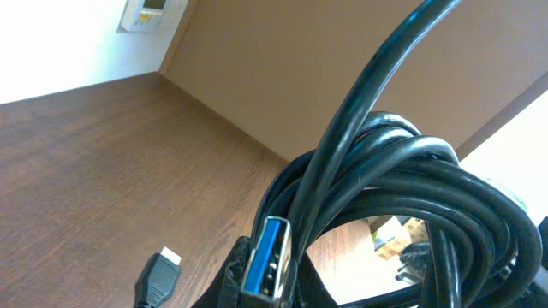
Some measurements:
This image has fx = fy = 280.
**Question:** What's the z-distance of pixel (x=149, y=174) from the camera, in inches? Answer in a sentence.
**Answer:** From the lens, pixel (x=149, y=174) is about 19.9 in away.

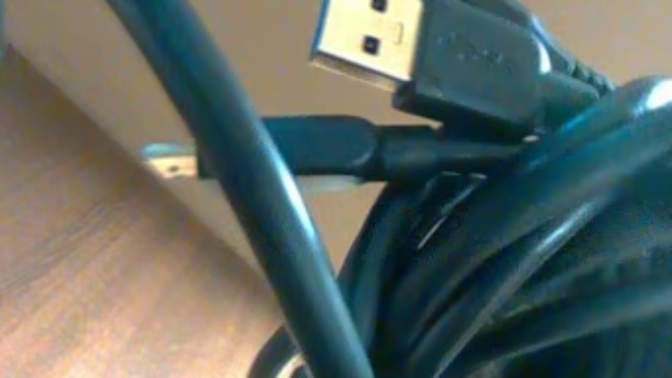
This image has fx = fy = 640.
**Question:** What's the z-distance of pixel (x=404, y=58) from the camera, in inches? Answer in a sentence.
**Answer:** From the lens, pixel (x=404, y=58) is about 4.5 in away.

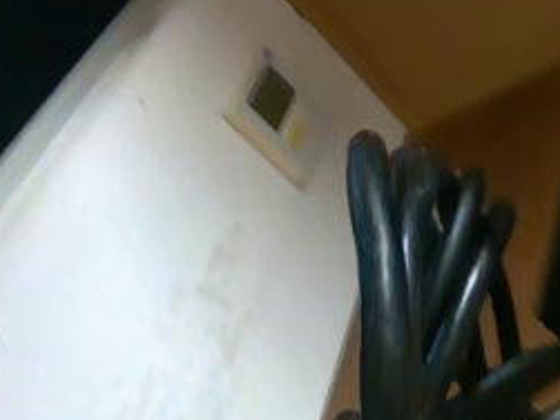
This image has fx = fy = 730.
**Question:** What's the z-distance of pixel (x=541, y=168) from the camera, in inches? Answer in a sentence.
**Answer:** From the lens, pixel (x=541, y=168) is about 30.4 in away.

